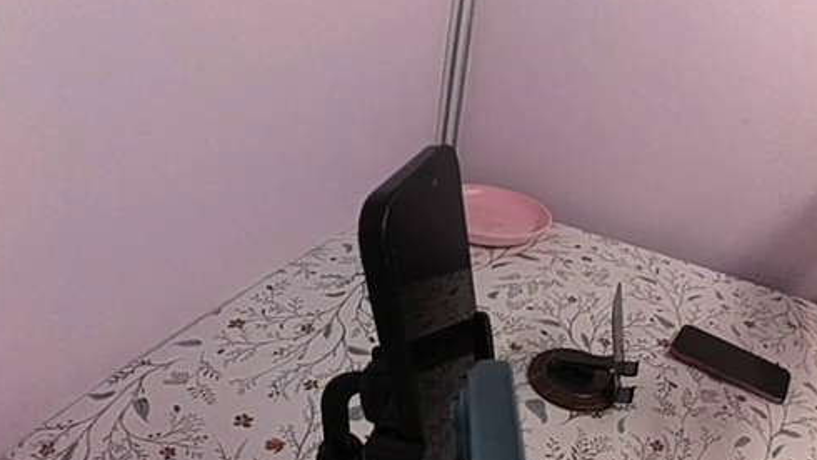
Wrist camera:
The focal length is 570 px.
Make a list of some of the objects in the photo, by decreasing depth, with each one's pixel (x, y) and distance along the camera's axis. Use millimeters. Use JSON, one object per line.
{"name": "pink plate", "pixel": [496, 217], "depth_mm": 874}
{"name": "black smartphone", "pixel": [716, 357], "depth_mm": 603}
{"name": "round black phone holder", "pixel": [576, 380], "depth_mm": 531}

